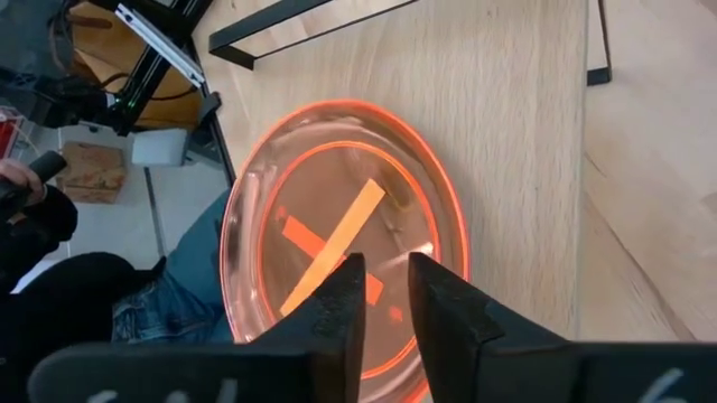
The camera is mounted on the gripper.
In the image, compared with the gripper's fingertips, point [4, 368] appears lower.
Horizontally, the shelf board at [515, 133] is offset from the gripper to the right.
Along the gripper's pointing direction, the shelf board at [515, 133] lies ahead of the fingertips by 5 centimeters.
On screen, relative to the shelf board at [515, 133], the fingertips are lower.
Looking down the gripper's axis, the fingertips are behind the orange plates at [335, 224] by 8 centimeters.
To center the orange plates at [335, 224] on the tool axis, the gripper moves 2 centimeters left and 2 centimeters down.
